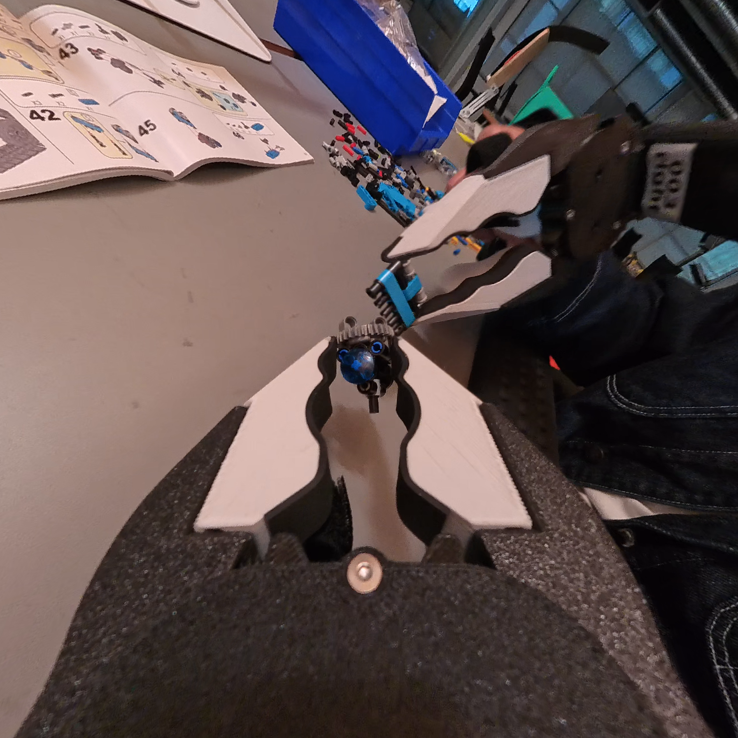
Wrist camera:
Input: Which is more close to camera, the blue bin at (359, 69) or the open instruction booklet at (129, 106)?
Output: the open instruction booklet
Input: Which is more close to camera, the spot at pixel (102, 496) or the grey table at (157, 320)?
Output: the spot at pixel (102, 496)
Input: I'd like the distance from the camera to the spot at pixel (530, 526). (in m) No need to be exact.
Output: 0.06 m
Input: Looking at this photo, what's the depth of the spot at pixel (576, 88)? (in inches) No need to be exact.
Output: 189 in
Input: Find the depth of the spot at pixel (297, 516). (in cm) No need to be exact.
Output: 7 cm
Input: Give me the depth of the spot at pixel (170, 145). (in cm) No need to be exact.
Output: 22 cm
